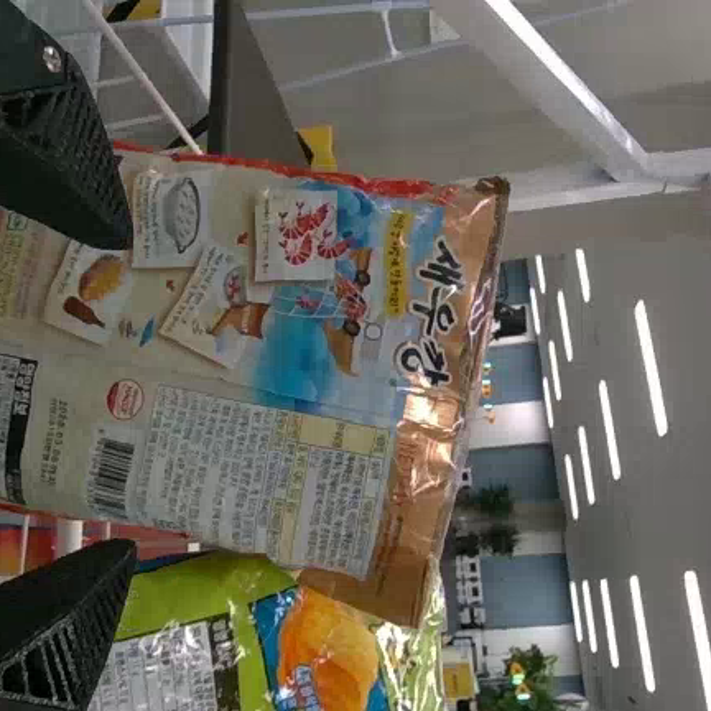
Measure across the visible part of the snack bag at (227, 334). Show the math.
Actual size ≈ 14.3 cm
Opposite edges: (184, 533), (264, 164)
Size in the image = sqrt((264 - 184)^2 + (533 - 164)^2) = 378 px
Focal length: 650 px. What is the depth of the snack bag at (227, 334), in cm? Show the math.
Depth = focal length * actual size / size in the image = 650 * 14.3 / 378 = 24.6 cm
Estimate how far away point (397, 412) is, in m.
0.229
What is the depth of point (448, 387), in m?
0.231
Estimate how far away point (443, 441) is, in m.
0.229
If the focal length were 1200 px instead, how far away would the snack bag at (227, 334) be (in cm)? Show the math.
Depth = focal length * actual size / size in the image = 1200 * 14.3 / 378 = 45.4 cm
